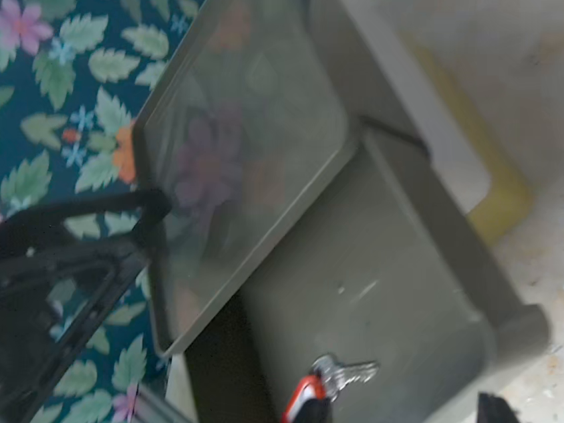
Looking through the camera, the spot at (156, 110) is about 401mm away.
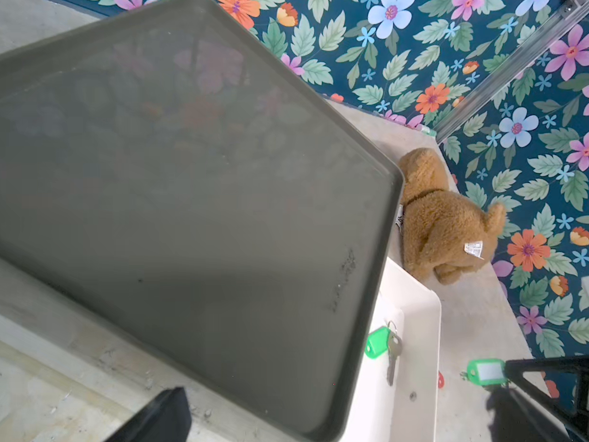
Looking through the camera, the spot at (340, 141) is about 240mm away.
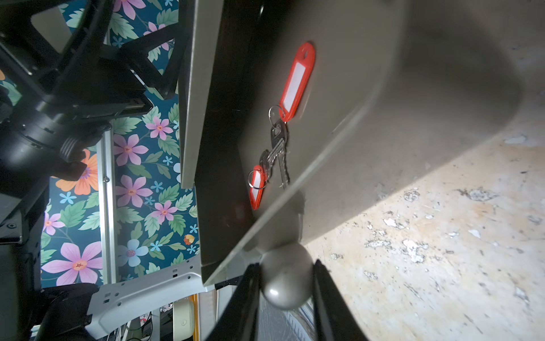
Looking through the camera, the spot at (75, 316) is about 292mm away.
